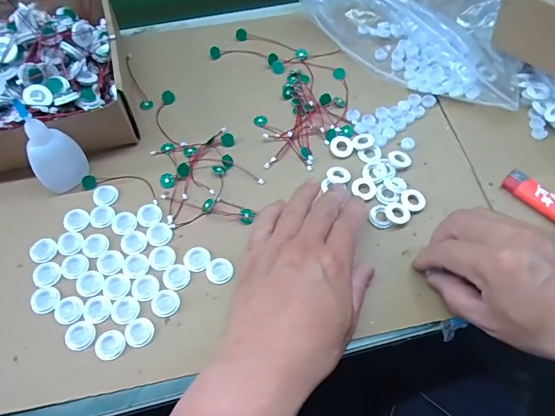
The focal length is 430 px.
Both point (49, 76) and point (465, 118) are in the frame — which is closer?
point (49, 76)

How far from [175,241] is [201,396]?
0.16 meters

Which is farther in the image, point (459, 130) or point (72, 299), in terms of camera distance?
point (459, 130)

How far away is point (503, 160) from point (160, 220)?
347 millimetres

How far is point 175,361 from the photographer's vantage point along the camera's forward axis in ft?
1.11

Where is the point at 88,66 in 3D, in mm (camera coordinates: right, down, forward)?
(-191, -143, 430)

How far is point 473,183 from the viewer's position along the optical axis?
41.8cm

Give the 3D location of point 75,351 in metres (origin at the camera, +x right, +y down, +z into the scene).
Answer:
(-0.160, 0.114, 0.337)

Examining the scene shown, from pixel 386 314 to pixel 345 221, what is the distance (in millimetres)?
88

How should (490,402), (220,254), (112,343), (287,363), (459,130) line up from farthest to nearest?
1. (490,402)
2. (459,130)
3. (220,254)
4. (112,343)
5. (287,363)

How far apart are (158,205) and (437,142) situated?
0.29 metres

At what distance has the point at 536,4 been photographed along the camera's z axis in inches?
16.05

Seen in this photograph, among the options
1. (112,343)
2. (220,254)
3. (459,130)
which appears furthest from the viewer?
(459,130)

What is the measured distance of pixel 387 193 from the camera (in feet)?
1.34

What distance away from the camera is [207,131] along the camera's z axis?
0.45 meters

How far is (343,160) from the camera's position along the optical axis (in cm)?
43.1

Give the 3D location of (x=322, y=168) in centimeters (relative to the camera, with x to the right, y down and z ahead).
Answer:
(4.5, -4.0, 42.9)

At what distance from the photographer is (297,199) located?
0.36m

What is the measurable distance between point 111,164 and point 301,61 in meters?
0.25

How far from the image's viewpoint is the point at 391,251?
1.268ft

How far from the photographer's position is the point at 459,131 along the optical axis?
0.45m

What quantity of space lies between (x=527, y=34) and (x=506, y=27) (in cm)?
2.3

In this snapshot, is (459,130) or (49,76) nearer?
(49,76)
